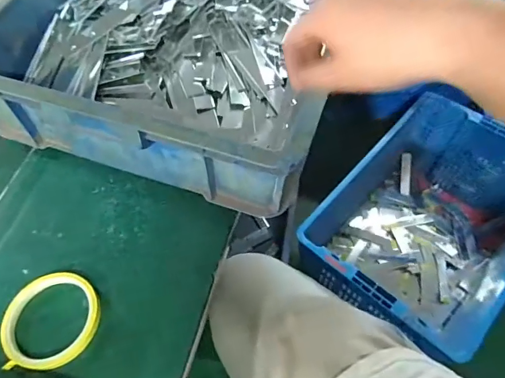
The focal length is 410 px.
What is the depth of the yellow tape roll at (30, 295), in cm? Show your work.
Endpoints: (0, 321), (100, 321)
Actual size ≈ 9.9 cm
Size in pixels = 100 − 0 = 100 px
Depth = focal length × actual size ÷ size in pixels = 410 × 9.9 ÷ 100 = 40.6 cm
